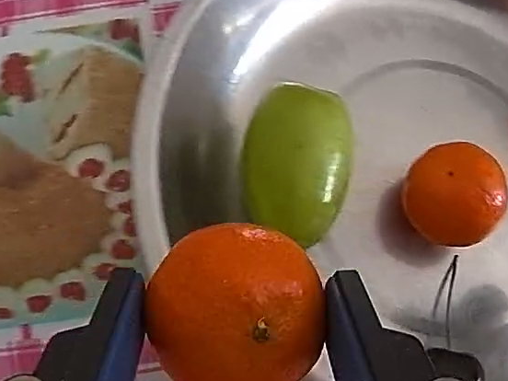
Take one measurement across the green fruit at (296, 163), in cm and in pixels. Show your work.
Real size ≈ 3.5 cm
Edges: (242, 149), (349, 177)
Size in pixels = sqrt((349 - 242)^2 + (177 - 149)^2) = 111 px
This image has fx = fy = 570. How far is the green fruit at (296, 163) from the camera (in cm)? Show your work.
Depth = focal length * real size / size in pixels = 570 * 3.5 / 111 = 18.0 cm
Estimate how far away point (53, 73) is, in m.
0.209
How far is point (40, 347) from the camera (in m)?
0.167
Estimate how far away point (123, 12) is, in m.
0.224
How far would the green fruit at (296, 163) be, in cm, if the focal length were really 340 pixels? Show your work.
Depth = focal length * real size / size in pixels = 340 * 3.5 / 111 = 10.7 cm
